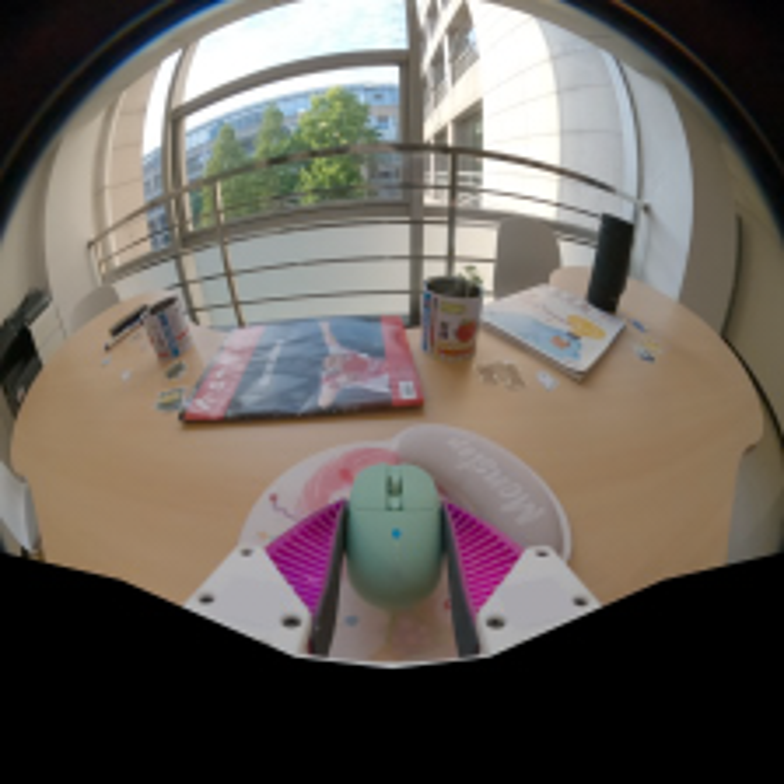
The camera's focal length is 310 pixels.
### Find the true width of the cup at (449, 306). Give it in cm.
Approximately 6.1 centimeters.

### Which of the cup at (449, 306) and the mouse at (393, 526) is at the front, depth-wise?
That's the mouse.

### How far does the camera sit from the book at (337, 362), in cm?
The depth is 36.6 centimeters.

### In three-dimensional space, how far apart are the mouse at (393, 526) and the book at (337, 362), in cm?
~26.4 centimeters

